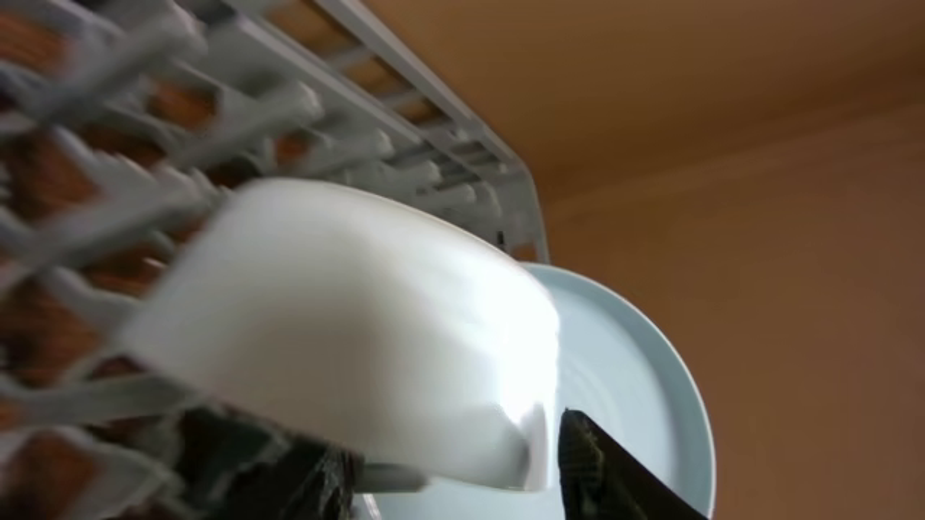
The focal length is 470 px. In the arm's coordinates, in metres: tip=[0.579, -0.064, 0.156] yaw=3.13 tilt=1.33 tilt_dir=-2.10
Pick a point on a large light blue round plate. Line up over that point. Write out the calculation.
Large light blue round plate: at (627, 384)
Going straight down, the gripper lands at: (55, 470)
Gap right in the image: about 0.164 m
Gap up in the image: about 0.055 m
Image right, in the arm's axes = (cos(yaw), sin(yaw)) = (cos(3.13), sin(3.13)) = (-1.000, 0.012)
Image up, in the arm's axes = (-sin(yaw), cos(yaw)) = (-0.012, -1.000)
Move = gap right * image right + gap up * image up = 0.164 * (-1.000, 0.012) + 0.055 * (-0.012, -1.000) = (-0.165, -0.053) m
New position = tip + move = (0.579, -0.064) + (-0.165, -0.053) = (0.414, -0.117) m
Length of the move = sqrt((-0.165)^2 + (-0.053)^2) = 0.173 m
Already lined up (within 0.02 m)? 0.173 >= 0.02, so no
